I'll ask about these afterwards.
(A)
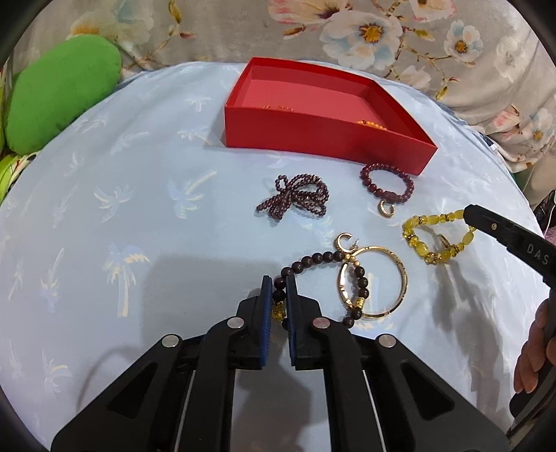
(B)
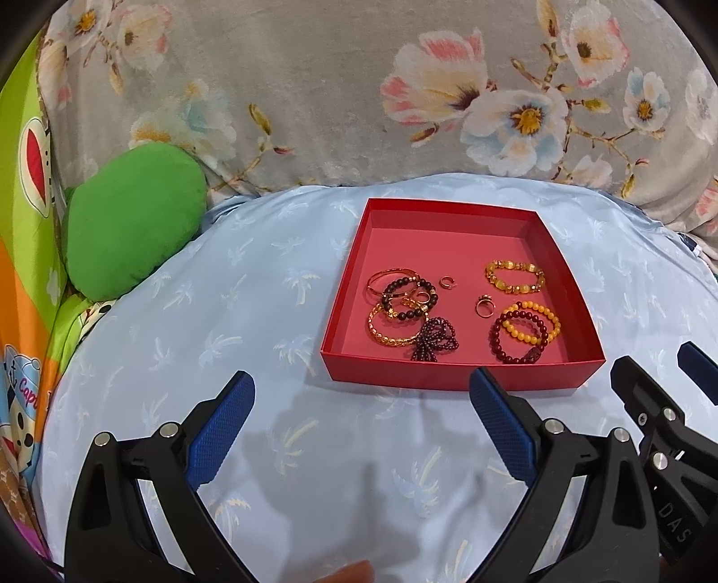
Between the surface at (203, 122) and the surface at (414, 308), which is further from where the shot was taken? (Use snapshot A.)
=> The surface at (203, 122), I'd say.
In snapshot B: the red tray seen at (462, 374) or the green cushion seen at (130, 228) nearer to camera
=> Looks like the red tray.
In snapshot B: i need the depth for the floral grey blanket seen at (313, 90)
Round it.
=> Maybe 14 in.
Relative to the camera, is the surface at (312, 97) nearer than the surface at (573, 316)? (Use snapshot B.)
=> no
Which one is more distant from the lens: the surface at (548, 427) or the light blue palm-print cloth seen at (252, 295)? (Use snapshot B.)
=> The light blue palm-print cloth seen at (252, 295), by depth.
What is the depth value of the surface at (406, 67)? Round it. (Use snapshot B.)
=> 13 in from the camera.
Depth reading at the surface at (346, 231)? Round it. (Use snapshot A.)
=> Close to 7 in.
